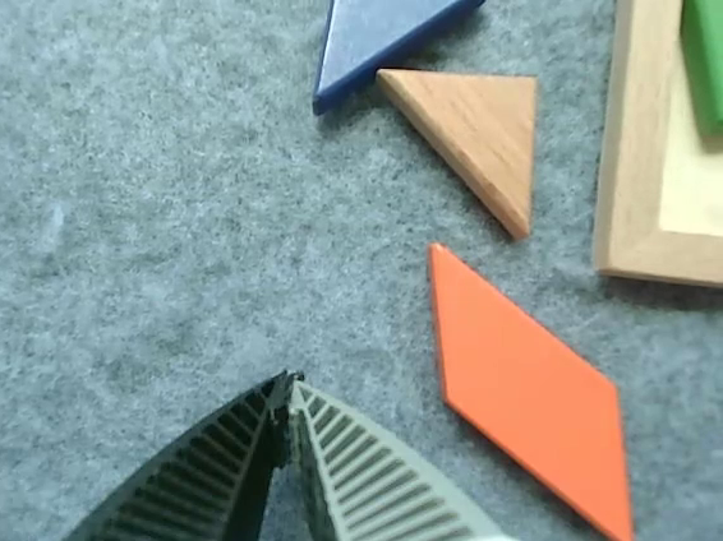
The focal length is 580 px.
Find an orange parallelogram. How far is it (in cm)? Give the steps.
Pixel: (532, 396)
Endpoints: (493, 442), (571, 349)
Apparent size = sqrt((571 - 493)^2 + (442 - 349)^2) = 121 px
True size ≈ 2.5 cm
Distance from the camera = focal length * true size / apparent size = 580 * 2.5 / 121 = 12.0 cm
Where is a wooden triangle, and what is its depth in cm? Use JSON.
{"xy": [474, 120], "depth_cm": 12.4}
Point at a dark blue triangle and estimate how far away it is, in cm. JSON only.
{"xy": [383, 32], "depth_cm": 12.5}
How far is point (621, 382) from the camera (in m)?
0.128
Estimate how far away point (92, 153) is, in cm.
13.7
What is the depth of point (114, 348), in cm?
13.4
